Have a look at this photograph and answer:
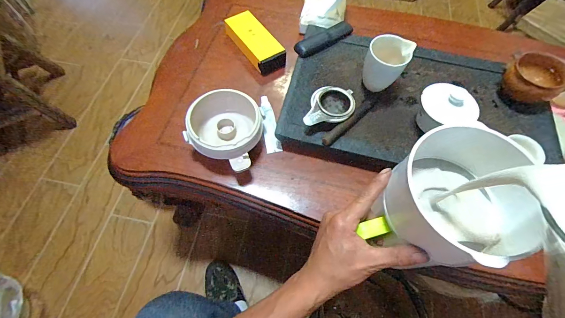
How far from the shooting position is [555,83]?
499 millimetres

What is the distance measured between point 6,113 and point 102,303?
0.775 metres

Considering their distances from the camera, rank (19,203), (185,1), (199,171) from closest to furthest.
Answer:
(199,171), (19,203), (185,1)

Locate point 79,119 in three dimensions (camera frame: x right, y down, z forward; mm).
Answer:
(-774, -149, 1048)

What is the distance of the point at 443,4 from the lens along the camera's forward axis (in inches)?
56.42

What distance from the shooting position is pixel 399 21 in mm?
680

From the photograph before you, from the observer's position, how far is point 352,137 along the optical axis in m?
0.490

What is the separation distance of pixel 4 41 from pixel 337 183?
4.035 ft

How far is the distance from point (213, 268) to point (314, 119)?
0.595 metres

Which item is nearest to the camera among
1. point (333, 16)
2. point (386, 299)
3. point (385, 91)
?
point (385, 91)

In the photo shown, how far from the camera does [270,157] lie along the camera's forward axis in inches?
20.00

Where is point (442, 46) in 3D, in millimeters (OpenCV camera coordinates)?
(382, -269, 657)

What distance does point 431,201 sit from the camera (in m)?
0.328

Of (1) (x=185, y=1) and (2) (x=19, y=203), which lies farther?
(1) (x=185, y=1)

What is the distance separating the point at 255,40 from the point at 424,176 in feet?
1.457

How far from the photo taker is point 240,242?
866mm

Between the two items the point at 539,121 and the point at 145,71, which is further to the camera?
the point at 145,71

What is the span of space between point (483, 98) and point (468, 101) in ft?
0.427

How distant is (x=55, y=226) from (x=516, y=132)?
1.326m

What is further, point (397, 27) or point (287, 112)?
point (397, 27)

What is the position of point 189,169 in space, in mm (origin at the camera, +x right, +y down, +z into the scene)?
(-166, 19, 492)

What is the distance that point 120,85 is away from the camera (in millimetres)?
1074

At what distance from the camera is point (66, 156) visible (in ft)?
3.289
